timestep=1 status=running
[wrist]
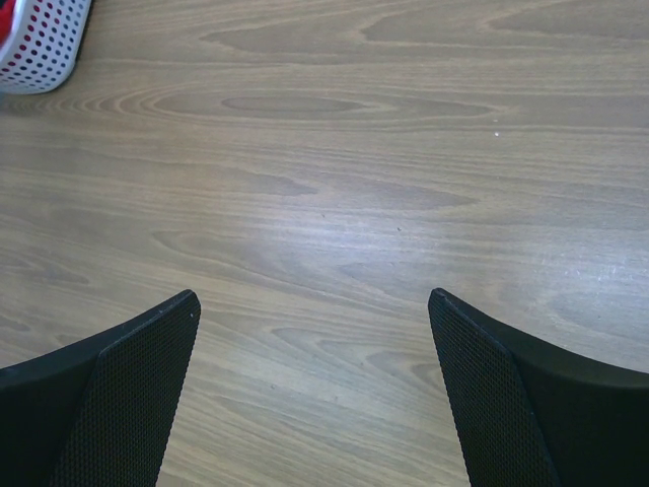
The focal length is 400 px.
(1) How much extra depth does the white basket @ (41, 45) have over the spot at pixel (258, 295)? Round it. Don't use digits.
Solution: Ten centimetres.
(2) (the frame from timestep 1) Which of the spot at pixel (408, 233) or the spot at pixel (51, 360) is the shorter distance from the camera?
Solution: The spot at pixel (51, 360).
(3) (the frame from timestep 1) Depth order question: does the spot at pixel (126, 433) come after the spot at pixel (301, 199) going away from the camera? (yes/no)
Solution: No.
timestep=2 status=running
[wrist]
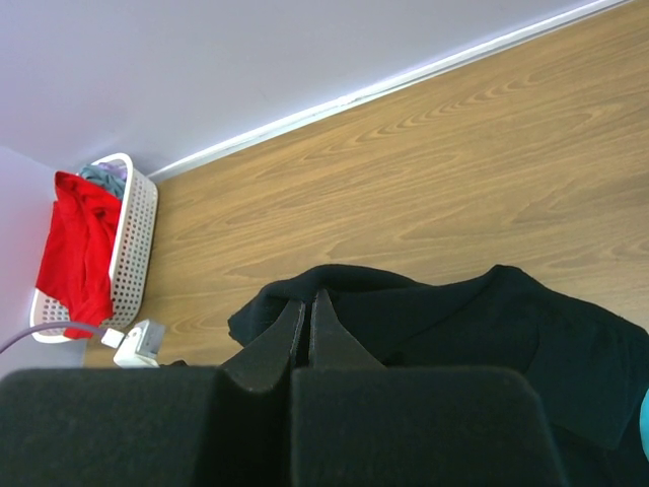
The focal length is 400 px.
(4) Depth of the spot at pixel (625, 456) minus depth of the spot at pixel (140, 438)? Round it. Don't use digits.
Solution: Thirty centimetres.
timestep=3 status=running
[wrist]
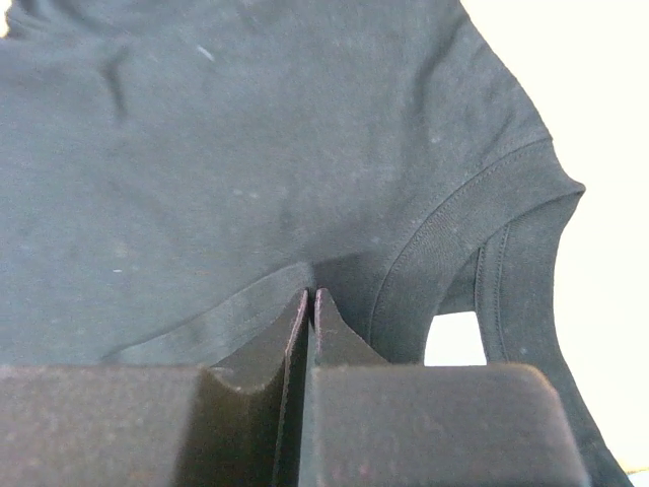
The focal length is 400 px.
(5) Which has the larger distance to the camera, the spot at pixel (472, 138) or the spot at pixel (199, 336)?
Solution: The spot at pixel (199, 336).
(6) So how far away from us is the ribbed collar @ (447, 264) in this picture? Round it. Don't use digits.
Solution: Eighteen centimetres.
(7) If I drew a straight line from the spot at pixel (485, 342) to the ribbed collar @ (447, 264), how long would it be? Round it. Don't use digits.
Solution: Four centimetres.
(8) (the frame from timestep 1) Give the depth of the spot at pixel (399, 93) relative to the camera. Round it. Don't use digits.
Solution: Thirty-four centimetres.
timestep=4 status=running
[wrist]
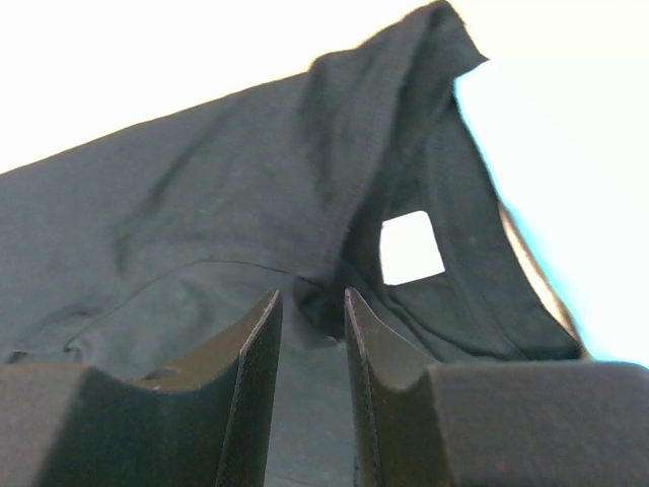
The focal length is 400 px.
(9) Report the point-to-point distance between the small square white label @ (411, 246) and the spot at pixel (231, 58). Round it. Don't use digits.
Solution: Thirteen centimetres.
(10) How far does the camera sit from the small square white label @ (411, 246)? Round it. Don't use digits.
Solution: Nineteen centimetres.
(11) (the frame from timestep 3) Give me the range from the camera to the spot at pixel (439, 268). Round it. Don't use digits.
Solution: Eighteen centimetres.
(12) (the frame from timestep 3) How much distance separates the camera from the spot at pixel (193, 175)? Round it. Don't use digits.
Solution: Twenty-one centimetres.
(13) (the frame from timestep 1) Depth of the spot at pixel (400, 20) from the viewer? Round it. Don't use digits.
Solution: Thirty-five centimetres.
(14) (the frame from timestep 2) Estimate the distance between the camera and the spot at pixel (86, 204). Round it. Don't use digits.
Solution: Seventy-four centimetres.
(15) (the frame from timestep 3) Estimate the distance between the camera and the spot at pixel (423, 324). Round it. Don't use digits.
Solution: Nineteen centimetres.
